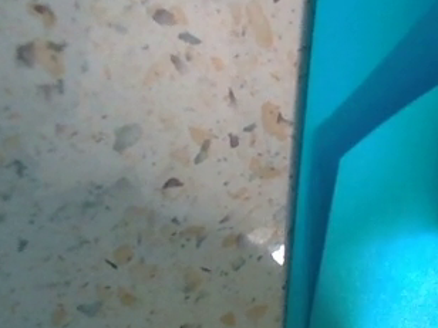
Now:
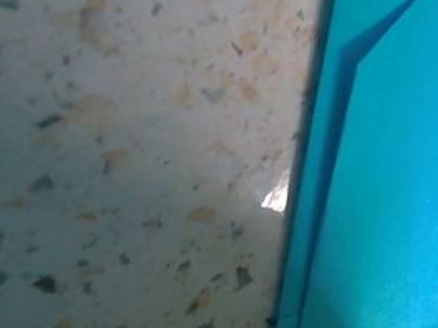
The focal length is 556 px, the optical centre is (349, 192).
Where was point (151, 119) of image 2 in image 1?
out of view
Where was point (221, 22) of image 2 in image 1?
[91, 243]
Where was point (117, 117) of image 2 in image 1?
out of view
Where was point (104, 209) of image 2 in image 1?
out of view
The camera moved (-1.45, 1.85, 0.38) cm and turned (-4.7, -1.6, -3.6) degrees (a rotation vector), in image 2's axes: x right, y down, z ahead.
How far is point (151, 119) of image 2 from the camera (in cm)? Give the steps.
Match in image 1: out of view, so can't triangulate
Depth: about 6.3 cm
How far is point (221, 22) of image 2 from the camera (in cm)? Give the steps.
Match in image 1: (91, 243)
Lens distortion: small
Corrected for the turn = (91, 243) rotated by (4.7, 1.6, 3.6) degrees = (109, 181)
Parallax in y = 181 - 22 = 159 px
Pixels from centre = 181 - 192 = -11 px
Depth = (focal length * move down - pixels from centre * move ahead) / parallax = (556 * 1.85 - (-11) * 0.38) / 159 = (1028.6 - (-4.18)) / 159 = 1032.78 / 159 = 6.5 cm
